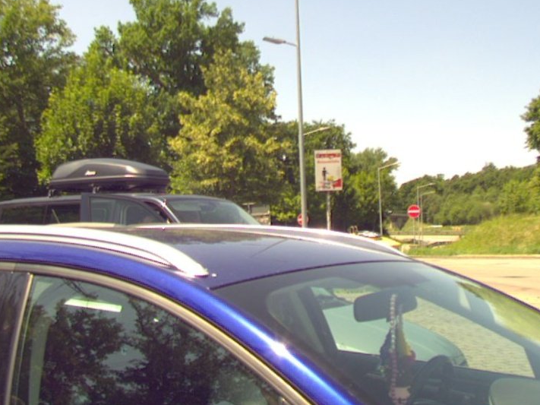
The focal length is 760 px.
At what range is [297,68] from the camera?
27645mm

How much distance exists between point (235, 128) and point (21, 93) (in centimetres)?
2575

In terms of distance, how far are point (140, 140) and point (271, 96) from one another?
468 inches

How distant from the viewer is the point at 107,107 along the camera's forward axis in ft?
115

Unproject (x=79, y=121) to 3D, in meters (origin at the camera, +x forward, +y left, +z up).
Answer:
(33.86, 8.71, 3.58)

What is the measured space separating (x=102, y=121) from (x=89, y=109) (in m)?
1.05

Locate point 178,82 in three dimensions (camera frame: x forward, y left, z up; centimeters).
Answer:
(7093, 868, 1096)

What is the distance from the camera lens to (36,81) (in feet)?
161

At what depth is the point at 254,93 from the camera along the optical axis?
24748mm

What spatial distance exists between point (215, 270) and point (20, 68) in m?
47.2

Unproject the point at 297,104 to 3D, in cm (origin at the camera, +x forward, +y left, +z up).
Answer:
(2756, -90, 340)

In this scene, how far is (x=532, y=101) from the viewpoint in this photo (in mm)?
51731

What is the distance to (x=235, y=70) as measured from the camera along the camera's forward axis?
24979 mm

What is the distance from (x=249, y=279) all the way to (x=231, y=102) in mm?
22445

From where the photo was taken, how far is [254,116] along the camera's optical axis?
25.6 metres

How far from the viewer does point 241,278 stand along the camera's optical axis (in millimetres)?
2586

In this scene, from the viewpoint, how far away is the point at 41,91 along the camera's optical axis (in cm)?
4893
